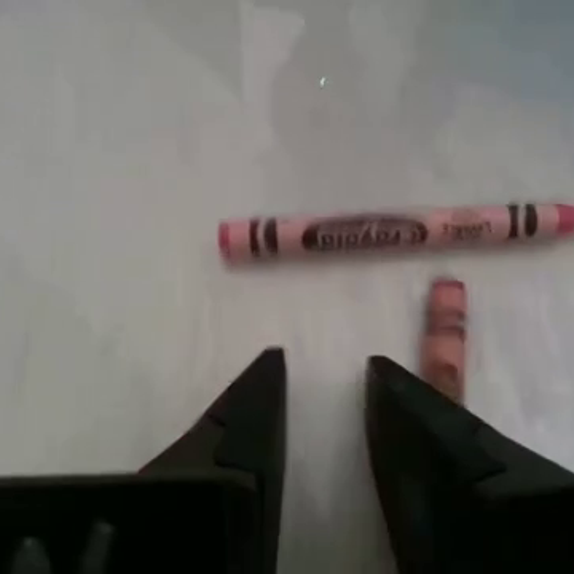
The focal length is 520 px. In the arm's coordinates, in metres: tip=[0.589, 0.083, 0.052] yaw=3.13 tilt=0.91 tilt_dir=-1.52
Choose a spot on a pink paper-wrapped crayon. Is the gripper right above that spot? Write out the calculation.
Pink paper-wrapped crayon: pixel (410, 235)
Where the gripper would land: (333, 382)
Gap right in the picture ~ 0.020 m
Gap up in the picture ~ 0.031 m
Picture right, in the arm's axes = (cos(yaw), sin(yaw)) = (cos(3.13), sin(3.13)) = (-1.000, 0.012)
Picture up, in the arm's axes = (-sin(yaw), cos(yaw)) = (-0.012, -1.000)
Move = gap right * picture right + gap up * picture up = 0.020 * (-1.000, 0.012) + 0.031 * (-0.012, -1.000) = (-0.020, -0.031) m
Target = tip + move = (0.589, 0.083) + (-0.020, -0.031) = (0.569, 0.052) m
Length of the move = sqrt((-0.020)**2 + (-0.031)**2) = 0.037 m
Lined up (within 0.02 m)? 0.037 >= 0.02, so no
